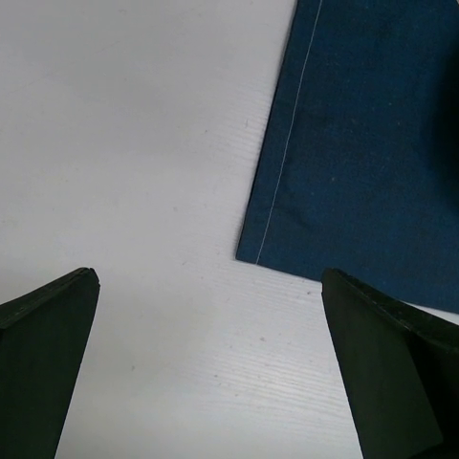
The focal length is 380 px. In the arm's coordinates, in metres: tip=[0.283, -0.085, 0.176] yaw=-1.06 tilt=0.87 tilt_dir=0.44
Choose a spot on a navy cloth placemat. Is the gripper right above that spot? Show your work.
Navy cloth placemat: pixel (370, 190)
Where the gripper would land: (199, 250)
Offset right in the image ~ 0.147 m
Offset up in the image ~ 0.049 m
Image right, in the arm's axes = (cos(yaw), sin(yaw)) = (cos(-1.06), sin(-1.06)) = (0.489, -0.872)
Image up, in the arm's axes = (-sin(yaw), cos(yaw)) = (0.872, 0.489)
Move = offset right * image right + offset up * image up = 0.147 * (0.489, -0.872) + 0.049 * (0.872, 0.489) = (0.115, -0.104) m
Goal = tip + move = (0.283, -0.085) + (0.115, -0.104) = (0.398, -0.189) m
Distance to move = sqrt(0.115**2 + (-0.104)**2) = 0.155 m
Lined up (within 0.02 m)? 0.155 >= 0.02, so no
